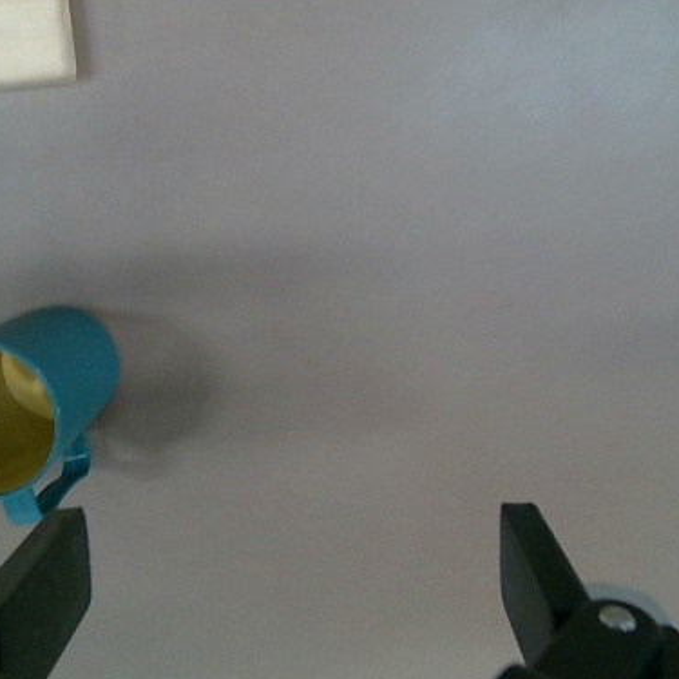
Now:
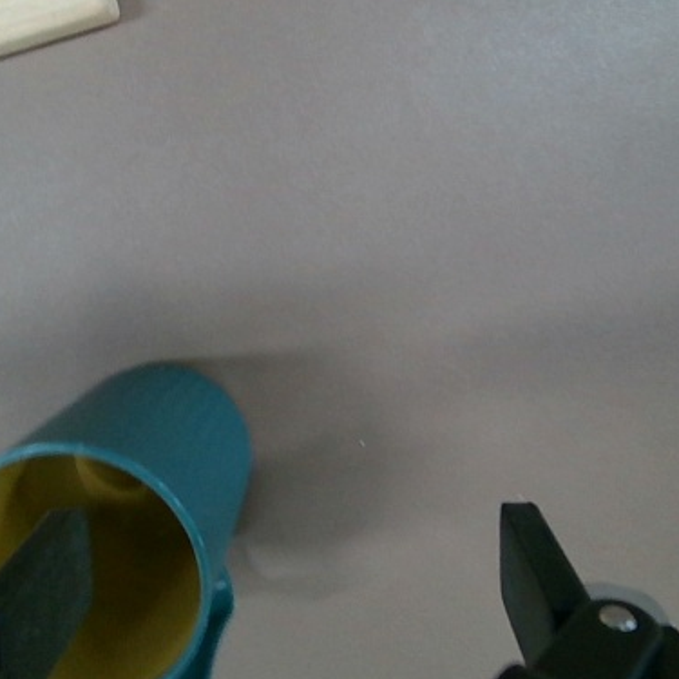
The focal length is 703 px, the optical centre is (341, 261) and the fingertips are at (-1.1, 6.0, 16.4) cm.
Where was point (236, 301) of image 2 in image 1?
[125, 274]
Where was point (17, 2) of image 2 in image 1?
[10, 60]
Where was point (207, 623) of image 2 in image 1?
[61, 475]
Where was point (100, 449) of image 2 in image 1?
[18, 353]
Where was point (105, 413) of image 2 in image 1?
[21, 329]
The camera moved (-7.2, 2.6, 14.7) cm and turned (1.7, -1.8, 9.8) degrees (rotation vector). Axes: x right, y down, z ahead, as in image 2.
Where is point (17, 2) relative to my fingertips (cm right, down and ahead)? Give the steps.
Same point in image 1: (10, 60)
Lens distortion: small
Without the rotation = (10, 60) rotated by (-1.7, 1.8, -9.8) degrees = (12, 141)
Parallax in y = 141 - 2 = 139 px
Pixels from centre = 141 - 261 = -120 px
Depth = (focal length * move down - pixels from centre * move ahead) / parallax = (703 * 2.6 - (-120) * 14.7) / 139 = (1827.8 - (-1764)) / 139 = 3591.8 / 139 = 25.8 cm
Right of the camera = (x - centre x) * depth / focal length = (17 - 341) * 25.8 / 703 = -11.9 cm
Down from the camera = (y - centre y) * depth / focal length = (2 - 261) * 25.8 / 703 = -9.5 cm
From the fingertips = (right, down, depth) - fingertips = (-11.9, -9.5, 25.8) - (-1.1, 6.0, 16.4) = (-10.8, -15.5, 9.4) cm
Between the fingers? no
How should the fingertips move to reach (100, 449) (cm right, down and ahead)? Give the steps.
Same point in image 1: (18, 353)
Lens distortion: small, but there's too little parallax to triangulate reliably
Depth ≈ 19.3 cm
Right of the camera = (x - centre x) * depth / focal length = (100 - 341) * 19.3 / 703 = -6.6 cm
Down from the camera = (y - centre y) * depth / focal length = (449 - 261) * 19.3 / 703 = 5.2 cm
From the fingertips = (right, down, depth) - fingertips = (-6.6, 5.2, 19.3) - (-1.1, 6.0, 16.4) = (-5.5, -0.8, 2.9) cm
Between the fingers? no
